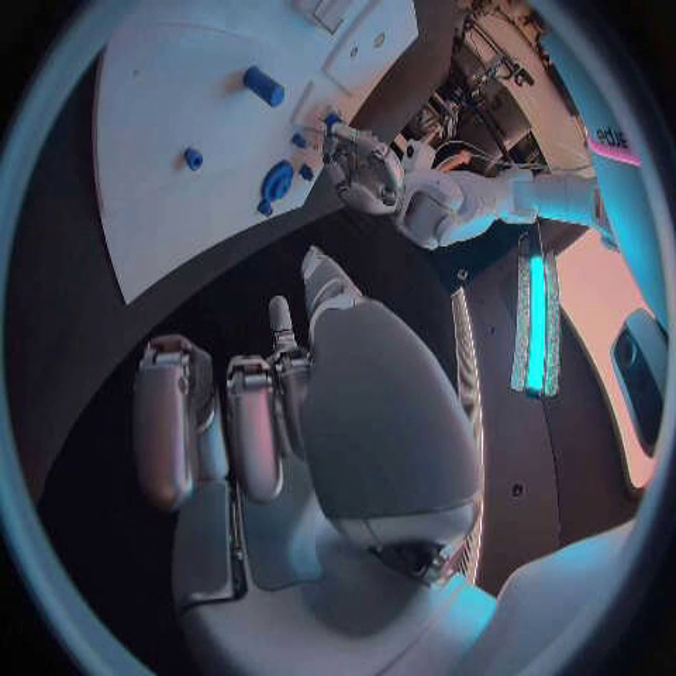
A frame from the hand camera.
camera-to-point 314,214 distance: 2 feet.
distance camera to point 465,390: 6 feet.
extra camera distance point 449,304 compared to point 179,293: 8 feet.
estimated depth of point 469,344: 6 feet.
point 458,269 distance to camera: 8 feet.
d(point 465,390, point 449,304): 4 feet.
